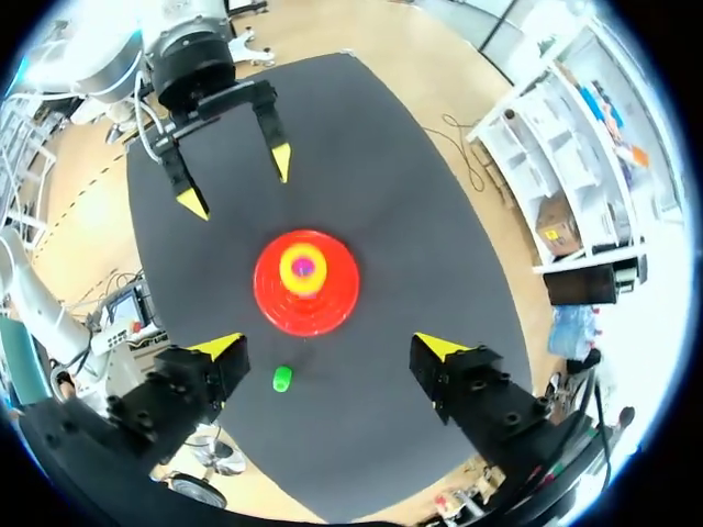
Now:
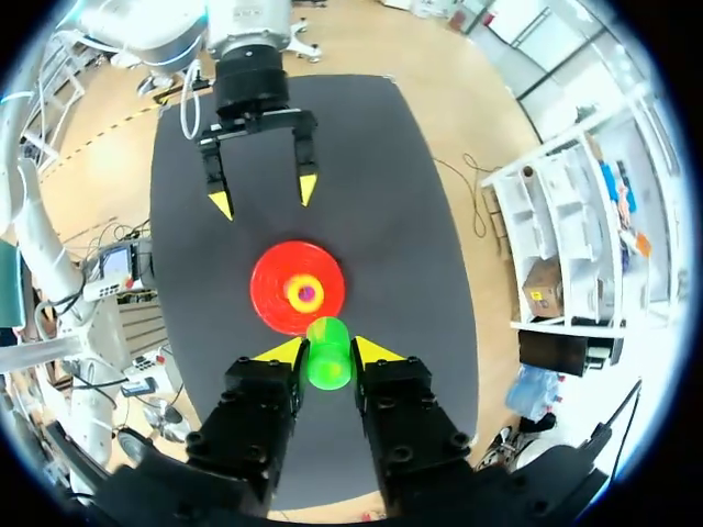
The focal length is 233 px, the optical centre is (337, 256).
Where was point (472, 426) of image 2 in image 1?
[529, 382]
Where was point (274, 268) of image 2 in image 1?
[275, 267]
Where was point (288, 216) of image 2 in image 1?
[277, 209]
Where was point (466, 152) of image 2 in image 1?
[444, 112]
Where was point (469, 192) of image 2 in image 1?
[458, 150]
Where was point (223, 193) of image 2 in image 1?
[191, 191]
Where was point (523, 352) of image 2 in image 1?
[552, 295]
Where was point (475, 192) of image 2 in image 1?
[463, 149]
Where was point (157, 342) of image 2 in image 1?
hidden
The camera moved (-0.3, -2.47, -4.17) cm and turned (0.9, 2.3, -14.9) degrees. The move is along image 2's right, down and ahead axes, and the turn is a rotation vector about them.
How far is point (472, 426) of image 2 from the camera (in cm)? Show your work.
In image 1: (529, 382)
Lens distortion: too large to triangulate
Depth ≈ 44.0 cm
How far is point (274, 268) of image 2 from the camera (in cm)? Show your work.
In image 1: (275, 267)
Lens distortion: small
Without the rotation = (275, 267) rotated by (-0.9, -2.3, 14.9) degrees = (264, 253)
Parallax in y = 253 - 268 = -15 px
Pixels from centre = 253 - 256 = -3 px
Depth = (focal length · move down - pixels from centre · move ahead) / parallax = (233 · (-2.47) - (-3) · (-4.17)) / (-15) = (-575.51 - 12.51) / (-15) = -588.02 / (-15) = 39.2 cm
